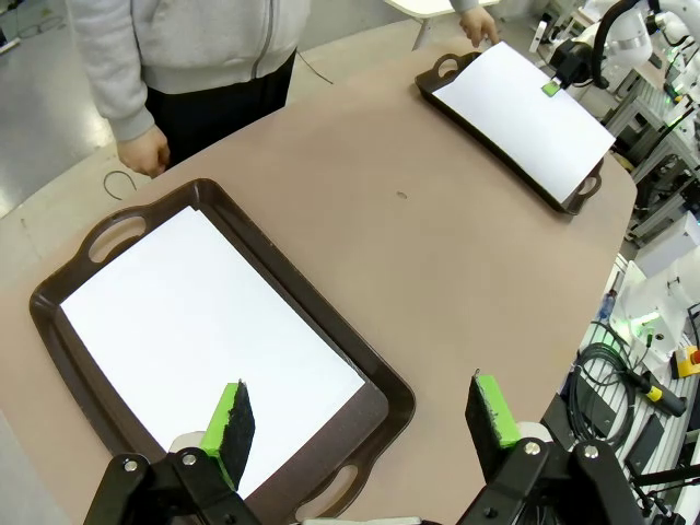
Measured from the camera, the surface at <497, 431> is 0.102 meters away.
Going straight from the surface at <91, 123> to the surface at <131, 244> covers 1.640 meters.
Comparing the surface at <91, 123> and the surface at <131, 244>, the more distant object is the surface at <91, 123>.
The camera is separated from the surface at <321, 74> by 2.068 meters.
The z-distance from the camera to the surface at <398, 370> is 0.451 meters.
